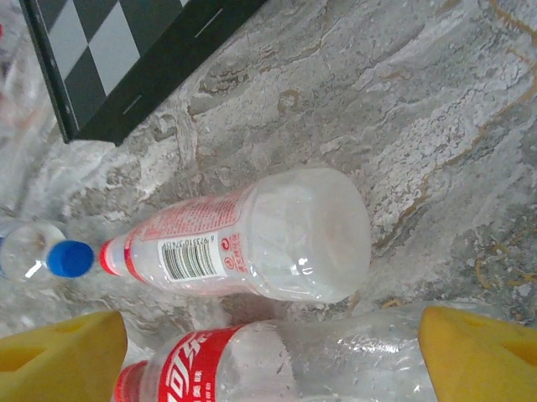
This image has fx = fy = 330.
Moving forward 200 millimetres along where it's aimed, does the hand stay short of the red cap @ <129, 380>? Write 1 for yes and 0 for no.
0

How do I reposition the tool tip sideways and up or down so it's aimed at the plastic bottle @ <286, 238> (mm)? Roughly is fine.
Right 5 millimetres / up 11 millimetres.

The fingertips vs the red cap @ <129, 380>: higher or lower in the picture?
Higher.

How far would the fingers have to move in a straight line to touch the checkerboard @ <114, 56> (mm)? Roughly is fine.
About 188 millimetres.

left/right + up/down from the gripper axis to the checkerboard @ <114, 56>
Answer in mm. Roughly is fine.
Left 95 millimetres / up 68 millimetres.

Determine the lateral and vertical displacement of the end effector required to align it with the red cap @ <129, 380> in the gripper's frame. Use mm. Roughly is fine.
Left 97 millimetres / down 136 millimetres.

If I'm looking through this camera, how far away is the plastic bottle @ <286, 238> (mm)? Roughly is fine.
About 115 millimetres.

